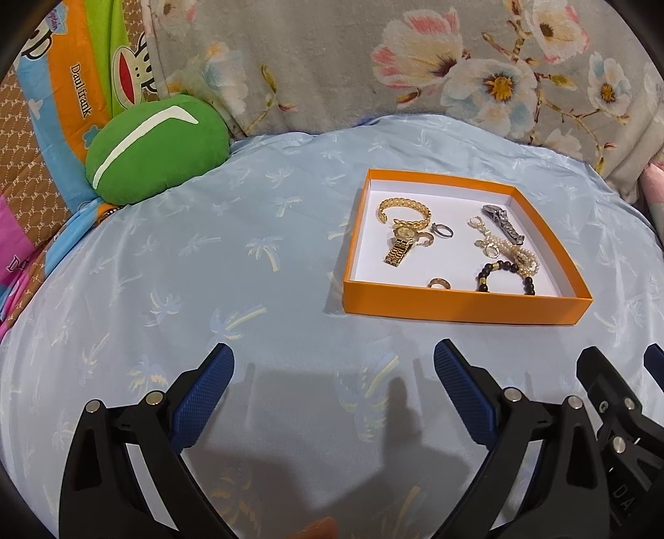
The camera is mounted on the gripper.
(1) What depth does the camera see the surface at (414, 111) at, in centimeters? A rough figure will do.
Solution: 44 cm
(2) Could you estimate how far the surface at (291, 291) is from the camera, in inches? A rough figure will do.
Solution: 8 in
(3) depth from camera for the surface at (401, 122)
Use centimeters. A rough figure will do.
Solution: 43 cm
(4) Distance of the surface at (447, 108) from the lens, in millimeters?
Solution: 409 mm
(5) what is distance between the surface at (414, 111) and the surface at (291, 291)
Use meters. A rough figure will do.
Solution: 0.47 m
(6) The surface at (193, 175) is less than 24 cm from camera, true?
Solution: nope
